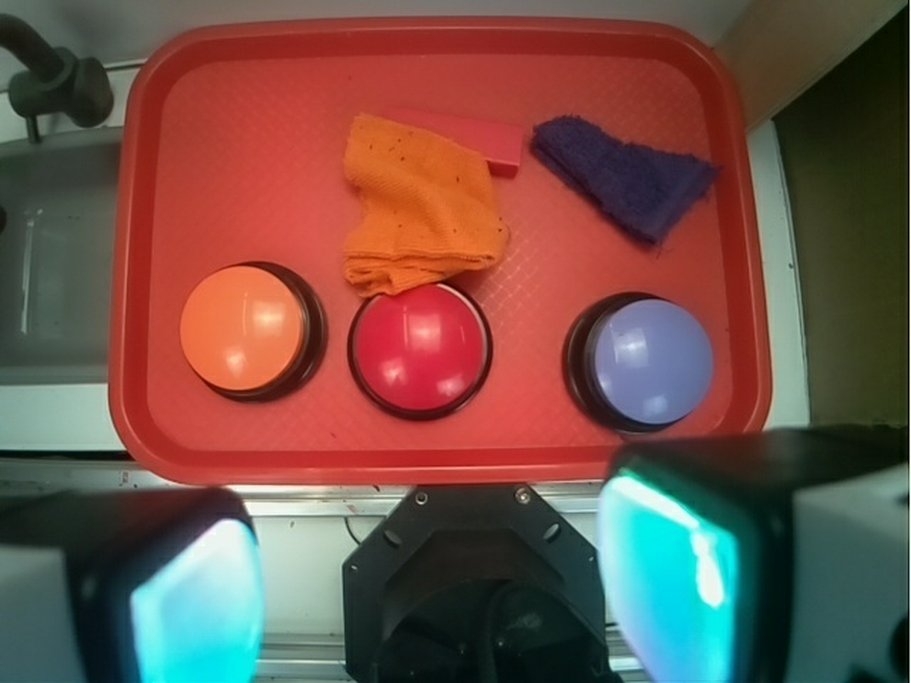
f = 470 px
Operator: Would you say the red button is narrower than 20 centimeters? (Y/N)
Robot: Y.
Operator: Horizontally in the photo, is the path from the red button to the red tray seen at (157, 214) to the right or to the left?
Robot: left
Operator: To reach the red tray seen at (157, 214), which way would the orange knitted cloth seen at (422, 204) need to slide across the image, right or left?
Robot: left
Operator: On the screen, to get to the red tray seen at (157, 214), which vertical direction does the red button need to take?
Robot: up
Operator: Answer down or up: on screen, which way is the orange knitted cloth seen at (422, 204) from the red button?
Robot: up
